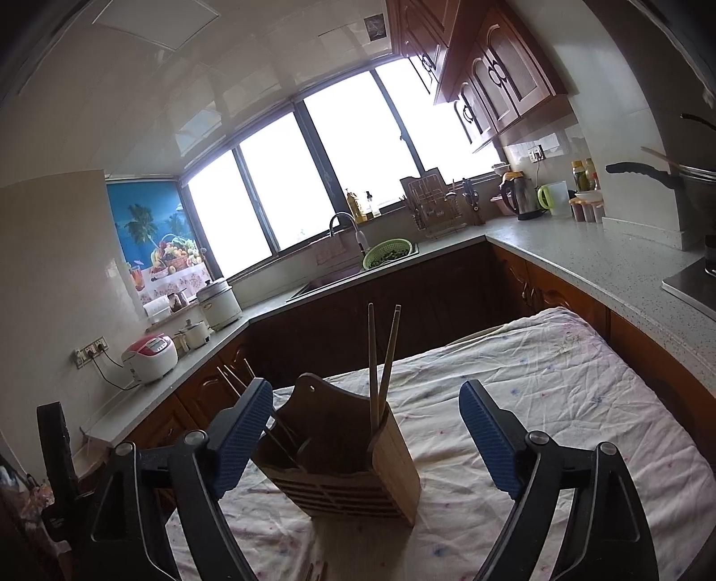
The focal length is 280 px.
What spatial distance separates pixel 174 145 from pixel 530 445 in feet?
8.251

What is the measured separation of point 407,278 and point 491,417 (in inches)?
51.01

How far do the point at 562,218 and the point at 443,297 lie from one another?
720mm

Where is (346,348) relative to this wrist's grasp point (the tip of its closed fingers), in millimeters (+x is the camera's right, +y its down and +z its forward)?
(-100, 203, 1428)

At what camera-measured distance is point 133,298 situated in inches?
51.87

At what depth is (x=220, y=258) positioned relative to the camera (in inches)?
91.72

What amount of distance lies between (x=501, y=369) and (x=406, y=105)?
207.6 centimetres

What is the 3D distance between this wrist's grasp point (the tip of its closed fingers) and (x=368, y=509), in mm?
196

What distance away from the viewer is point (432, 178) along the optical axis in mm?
1521

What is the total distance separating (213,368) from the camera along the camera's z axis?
1223 mm

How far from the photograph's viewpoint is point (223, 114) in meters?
1.511

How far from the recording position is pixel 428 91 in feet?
4.677

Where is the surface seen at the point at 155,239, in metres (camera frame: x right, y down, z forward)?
(-1.676, -0.539, 1.697)

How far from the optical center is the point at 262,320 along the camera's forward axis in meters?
1.569

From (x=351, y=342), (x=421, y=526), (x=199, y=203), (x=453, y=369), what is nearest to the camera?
(x=421, y=526)

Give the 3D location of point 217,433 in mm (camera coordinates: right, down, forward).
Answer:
(-47, 41, 73)

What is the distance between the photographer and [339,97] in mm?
1718

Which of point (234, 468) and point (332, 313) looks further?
point (332, 313)

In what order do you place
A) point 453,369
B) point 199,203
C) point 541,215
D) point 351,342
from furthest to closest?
point 199,203, point 351,342, point 541,215, point 453,369

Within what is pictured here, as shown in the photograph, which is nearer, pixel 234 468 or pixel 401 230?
pixel 234 468

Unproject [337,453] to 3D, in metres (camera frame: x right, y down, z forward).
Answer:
(-0.027, 0.146, 0.246)

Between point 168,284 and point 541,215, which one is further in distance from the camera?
point 168,284

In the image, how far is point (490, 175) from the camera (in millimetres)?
1661

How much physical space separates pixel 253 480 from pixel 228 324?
1549mm

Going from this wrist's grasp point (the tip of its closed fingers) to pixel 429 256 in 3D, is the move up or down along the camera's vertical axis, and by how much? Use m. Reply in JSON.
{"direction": "up", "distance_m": 0.281}

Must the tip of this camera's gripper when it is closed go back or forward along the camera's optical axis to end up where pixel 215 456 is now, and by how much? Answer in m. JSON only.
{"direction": "back", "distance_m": 0.065}

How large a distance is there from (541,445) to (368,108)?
7.509ft
